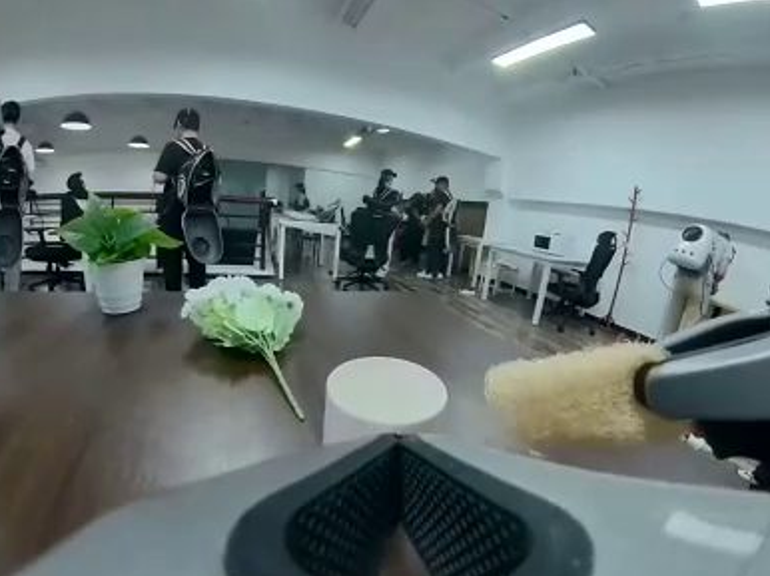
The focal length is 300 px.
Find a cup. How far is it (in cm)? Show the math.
Pixel: (385, 395)
Edge pixels: (324, 404), (445, 386)
Size in the image = √((445 - 324)² + (404 - 386)²) = 122 px
Actual size ≈ 8.3 cm
Distance from the camera = focal length × actual size / size in the image = 300 × 8.3 / 122 = 20.4 cm
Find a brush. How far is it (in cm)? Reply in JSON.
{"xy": [573, 395], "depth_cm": 12.9}
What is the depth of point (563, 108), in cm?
339.2
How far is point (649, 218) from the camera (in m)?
2.624
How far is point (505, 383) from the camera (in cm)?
15.0
